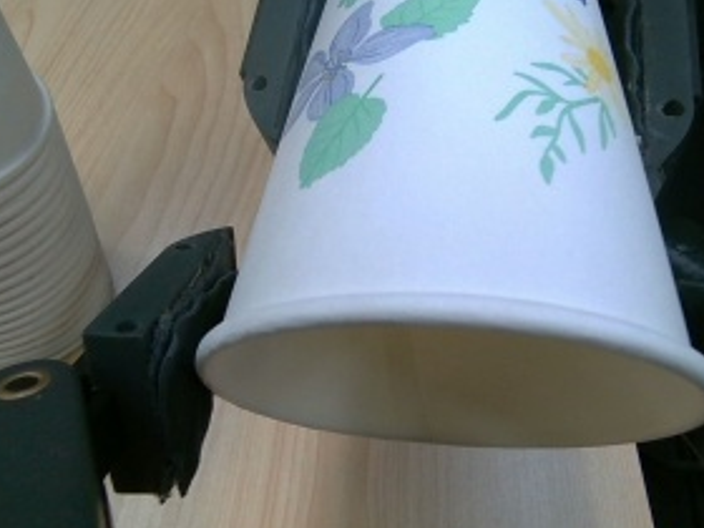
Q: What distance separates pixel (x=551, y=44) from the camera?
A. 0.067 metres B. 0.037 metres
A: A. 0.067 metres
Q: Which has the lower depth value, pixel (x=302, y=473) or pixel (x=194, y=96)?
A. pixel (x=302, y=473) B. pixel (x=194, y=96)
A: A. pixel (x=302, y=473)
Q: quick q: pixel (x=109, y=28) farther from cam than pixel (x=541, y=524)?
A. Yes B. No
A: A. Yes
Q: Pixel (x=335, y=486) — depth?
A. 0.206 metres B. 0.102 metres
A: A. 0.206 metres
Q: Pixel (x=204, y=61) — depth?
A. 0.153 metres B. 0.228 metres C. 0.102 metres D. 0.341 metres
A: D. 0.341 metres
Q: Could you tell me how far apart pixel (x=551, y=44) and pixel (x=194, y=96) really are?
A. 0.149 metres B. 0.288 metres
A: B. 0.288 metres
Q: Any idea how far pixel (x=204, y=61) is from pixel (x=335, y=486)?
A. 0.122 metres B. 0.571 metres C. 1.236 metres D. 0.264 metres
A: D. 0.264 metres
